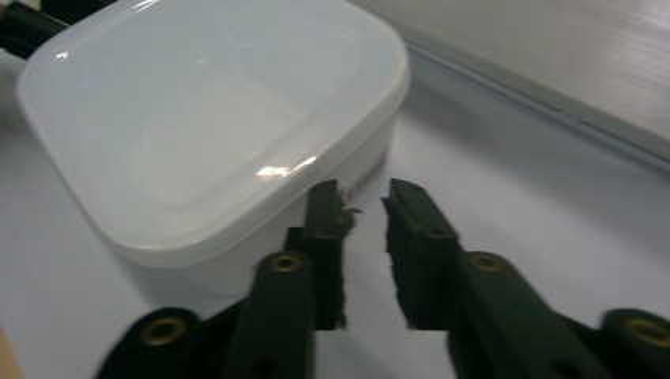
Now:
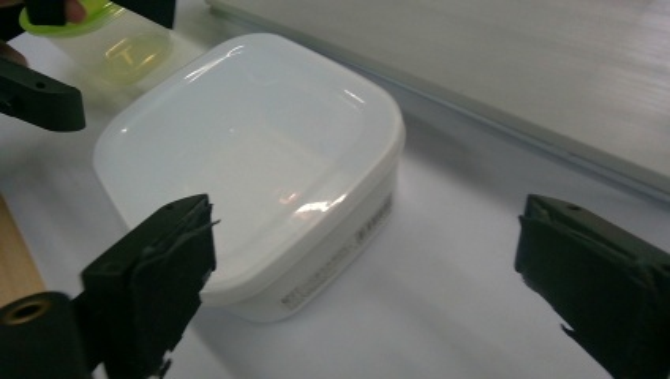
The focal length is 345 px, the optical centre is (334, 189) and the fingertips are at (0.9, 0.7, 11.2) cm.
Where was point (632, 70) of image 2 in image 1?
[650, 36]
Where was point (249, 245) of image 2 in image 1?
[207, 196]
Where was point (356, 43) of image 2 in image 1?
out of view
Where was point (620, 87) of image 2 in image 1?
[636, 52]
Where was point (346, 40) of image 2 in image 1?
out of view
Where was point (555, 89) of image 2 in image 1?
[566, 50]
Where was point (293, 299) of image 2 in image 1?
[261, 268]
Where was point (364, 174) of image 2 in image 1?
[353, 123]
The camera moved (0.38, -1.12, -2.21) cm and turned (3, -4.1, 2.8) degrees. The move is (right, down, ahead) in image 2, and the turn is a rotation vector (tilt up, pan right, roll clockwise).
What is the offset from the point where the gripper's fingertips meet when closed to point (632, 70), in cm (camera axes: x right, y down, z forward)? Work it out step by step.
Match in image 1: (650, 36)
Lens distortion: small
Corrected for the turn = (650, 36) rotated by (-3, 4.1, -2.8) degrees = (682, 31)
Shift in x = 682 - 632 = 50 px
Pixels from centre = 682 - 334 = 348 px
Depth = (focal length * move right - pixels from centre * move ahead) / shift = (345 * 0.38 - 348 * (-2.21)) / 50 = (131.1 - (-769.08)) / 50 = 900.18 / 50 = 18.0 cm
Right of the camera ≈ 15.7 cm
Down from the camera ≈ -6.3 cm
Offset = (right, down, depth) - fingertips = (15.7, -6.3, 18.0) - (0.9, 0.7, 11.2) = (14.8, -7.0, 6.8) cm
Between the fingers? no
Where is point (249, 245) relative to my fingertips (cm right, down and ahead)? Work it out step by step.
Match in image 1: (207, 196)
Lens distortion: small
Corrected for the turn = (207, 196) rotated by (-3, 4.1, -2.8) degrees = (235, 219)
Shift in y = 219 - 245 = -26 px
Pixels from centre = 219 - 189 = 30 px
Depth = (focal length * move down - pixels from centre * move ahead) / shift = (345 * (-1.12) - 30 * (-2.21)) / (-26) = (-386.4 - (-66.3)) / (-26) = -320.1 / (-26) = 12.3 cm
Right of the camera = (x - centre x) * depth / focal length = (249 - 334) * 12.3 / 345 = -3.0 cm
Down from the camera = (y - centre y) * depth / focal length = (245 - 189) * 12.3 / 345 = 2.0 cm
Offset = (right, down, depth) - fingertips = (-3.0, 2.0, 12.3) - (0.9, 0.7, 11.2) = (-3.9, 1.3, 1.1) cm
Between the fingers? maybe
